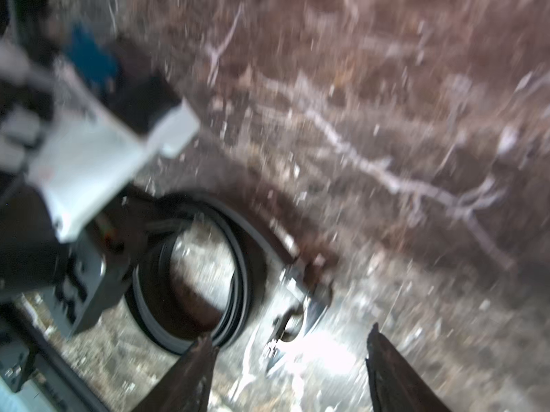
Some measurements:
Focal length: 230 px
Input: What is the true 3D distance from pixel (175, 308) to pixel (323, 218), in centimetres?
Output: 16.3 centimetres
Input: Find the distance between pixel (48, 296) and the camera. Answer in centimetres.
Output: 13.5 centimetres
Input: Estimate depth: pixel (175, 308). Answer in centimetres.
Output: 22.6 centimetres
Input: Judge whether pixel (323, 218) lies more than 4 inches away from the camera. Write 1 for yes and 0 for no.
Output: 1
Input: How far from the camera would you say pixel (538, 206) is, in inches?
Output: 5.3 inches
